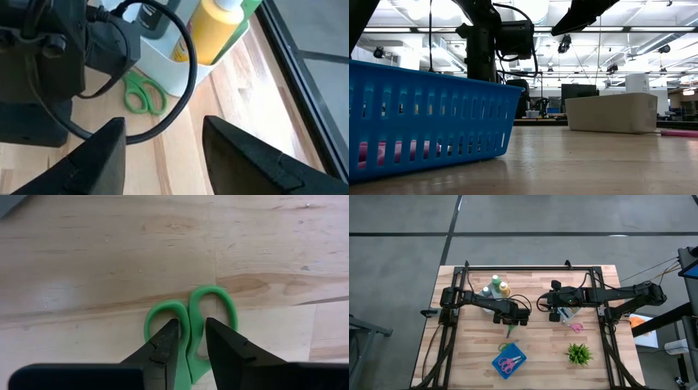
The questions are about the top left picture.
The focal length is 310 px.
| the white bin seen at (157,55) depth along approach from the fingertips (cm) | 27.0 |
